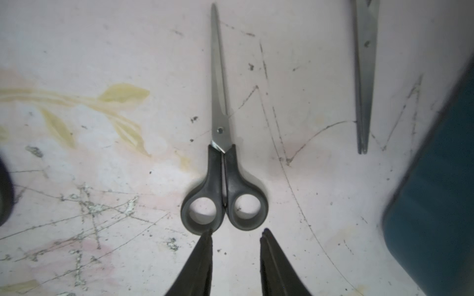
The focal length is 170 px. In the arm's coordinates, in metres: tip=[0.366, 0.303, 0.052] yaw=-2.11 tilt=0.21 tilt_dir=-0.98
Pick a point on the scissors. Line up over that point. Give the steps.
Scissors: at (221, 149)
Spot straight below the gripper: (232, 206)
Offset right in the picture ≈ -0.008 m
Offset up in the picture ≈ 0.042 m
Picture right, in the arm's axes = (cos(yaw), sin(yaw)) = (cos(-2.11), sin(-2.11)) = (-0.513, -0.858)
Picture up, in the arm's axes = (-sin(yaw), cos(yaw)) = (0.858, -0.513)
Move = offset right · picture right + offset up · picture up = -0.008 · (-0.513, -0.858) + 0.042 · (0.858, -0.513) = (0.040, -0.015) m
New position = tip + move = (0.366, 0.303) + (0.040, -0.015) = (0.406, 0.288) m
Length of the move = √(0.040² + (-0.015)²) = 0.043 m
Lined up before moving (within 0.02 m)? 0.043 ≥ 0.02, so no
